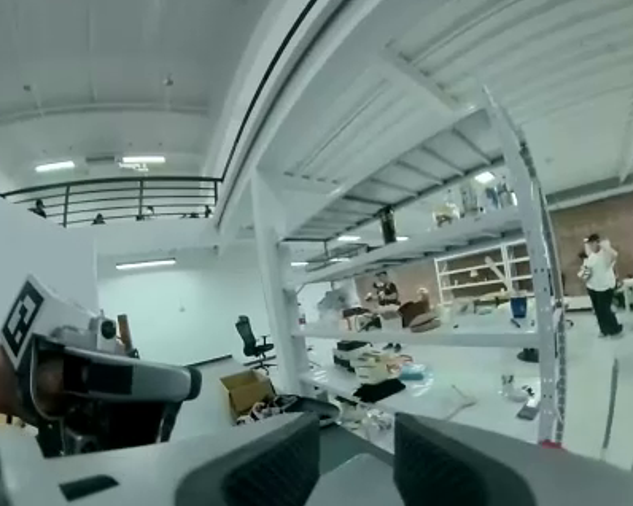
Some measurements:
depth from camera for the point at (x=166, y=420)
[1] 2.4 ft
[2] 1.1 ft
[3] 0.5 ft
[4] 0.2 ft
3
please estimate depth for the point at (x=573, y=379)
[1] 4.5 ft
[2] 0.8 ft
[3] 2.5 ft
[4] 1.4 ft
1
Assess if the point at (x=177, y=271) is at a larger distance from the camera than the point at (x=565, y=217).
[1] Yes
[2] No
1
